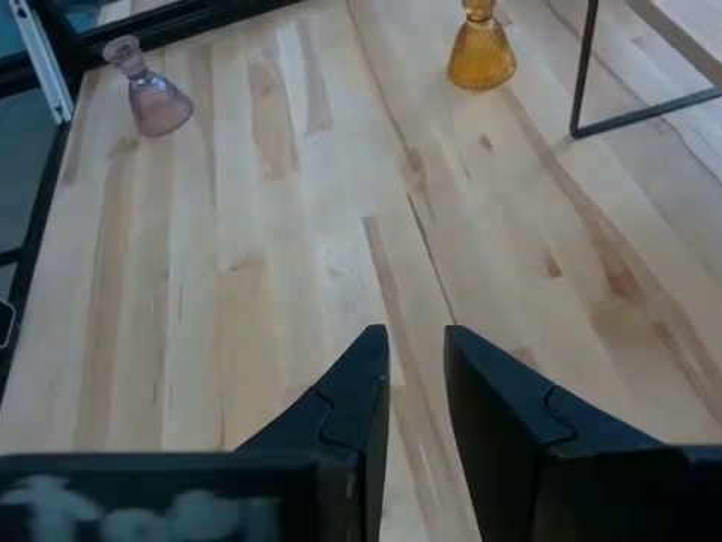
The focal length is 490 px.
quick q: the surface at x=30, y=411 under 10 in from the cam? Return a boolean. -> False
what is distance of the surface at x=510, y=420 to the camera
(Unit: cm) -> 7.0 cm.
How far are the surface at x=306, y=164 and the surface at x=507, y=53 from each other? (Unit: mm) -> 227 mm.
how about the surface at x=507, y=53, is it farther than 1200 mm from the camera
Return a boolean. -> False
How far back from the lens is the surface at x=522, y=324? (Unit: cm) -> 33.6 cm.
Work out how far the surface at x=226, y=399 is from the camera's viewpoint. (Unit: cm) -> 35.7 cm.
